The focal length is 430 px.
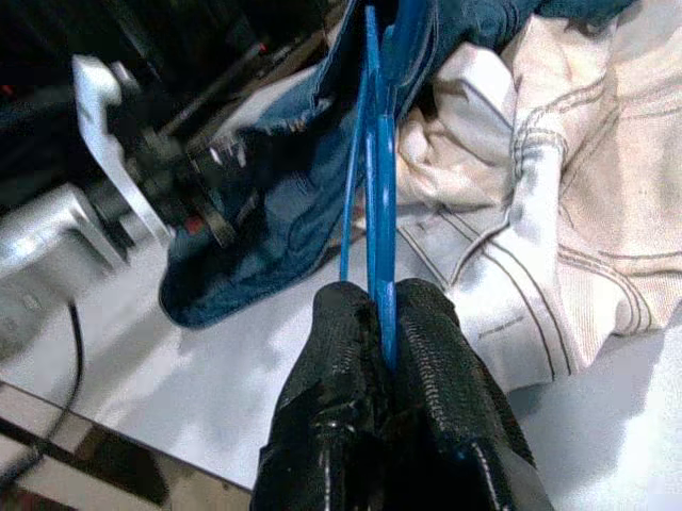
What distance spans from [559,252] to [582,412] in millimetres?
65

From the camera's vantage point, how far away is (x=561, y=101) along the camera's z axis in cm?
22.3

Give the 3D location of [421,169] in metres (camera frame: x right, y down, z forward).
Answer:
(0.048, -0.050, 0.255)

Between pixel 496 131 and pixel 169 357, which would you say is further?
pixel 169 357

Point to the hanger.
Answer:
(374, 212)

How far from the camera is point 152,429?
28.6cm

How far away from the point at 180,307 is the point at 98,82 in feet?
0.633

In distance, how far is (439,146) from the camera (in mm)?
293

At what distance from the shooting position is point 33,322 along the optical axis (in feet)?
0.753

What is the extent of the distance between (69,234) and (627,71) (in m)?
0.348

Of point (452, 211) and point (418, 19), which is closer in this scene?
point (418, 19)

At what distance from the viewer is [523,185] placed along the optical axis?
190mm

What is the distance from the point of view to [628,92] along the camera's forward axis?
26.2 centimetres

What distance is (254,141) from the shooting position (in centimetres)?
27.5

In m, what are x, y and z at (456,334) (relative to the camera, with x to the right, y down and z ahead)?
(0.020, 0.014, 0.074)

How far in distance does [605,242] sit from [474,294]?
0.078 metres

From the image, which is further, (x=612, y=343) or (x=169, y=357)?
(x=169, y=357)

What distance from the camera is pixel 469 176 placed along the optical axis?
0.891 feet
